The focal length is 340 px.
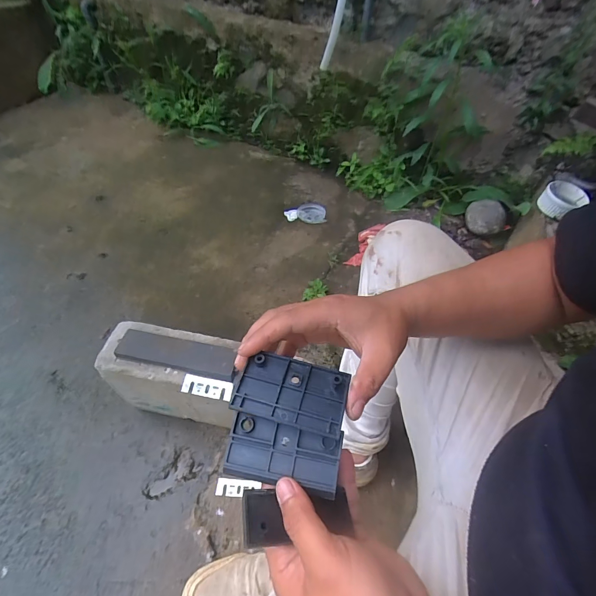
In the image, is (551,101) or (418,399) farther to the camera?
(551,101)

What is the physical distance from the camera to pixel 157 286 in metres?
0.894

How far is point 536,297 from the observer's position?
349mm

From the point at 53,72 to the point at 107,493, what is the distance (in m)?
1.467

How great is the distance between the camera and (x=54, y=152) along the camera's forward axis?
3.874 ft

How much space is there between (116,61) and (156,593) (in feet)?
5.615

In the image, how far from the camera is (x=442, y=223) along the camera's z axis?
107.3cm

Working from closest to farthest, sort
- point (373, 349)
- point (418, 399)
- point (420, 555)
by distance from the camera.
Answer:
point (373, 349)
point (420, 555)
point (418, 399)

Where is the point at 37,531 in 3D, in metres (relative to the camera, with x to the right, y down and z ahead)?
(-0.446, 0.400, 0.577)

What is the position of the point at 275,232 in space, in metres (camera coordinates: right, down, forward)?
(-0.071, -0.204, 1.048)

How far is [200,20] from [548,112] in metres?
1.140

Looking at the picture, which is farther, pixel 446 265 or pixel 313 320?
pixel 446 265

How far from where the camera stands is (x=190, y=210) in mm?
1061

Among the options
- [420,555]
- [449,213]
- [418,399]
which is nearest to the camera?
[420,555]

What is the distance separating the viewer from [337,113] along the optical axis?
3.705 feet

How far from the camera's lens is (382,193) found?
1.125 m

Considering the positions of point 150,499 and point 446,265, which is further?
point 150,499

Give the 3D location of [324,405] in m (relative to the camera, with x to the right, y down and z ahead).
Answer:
(0.020, 0.082, 0.255)

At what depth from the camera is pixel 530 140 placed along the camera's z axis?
933 mm

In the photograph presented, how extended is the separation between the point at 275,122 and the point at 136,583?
132.0cm

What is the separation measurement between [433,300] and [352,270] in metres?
0.647

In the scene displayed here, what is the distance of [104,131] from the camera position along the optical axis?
1.267 metres

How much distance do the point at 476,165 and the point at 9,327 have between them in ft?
4.413
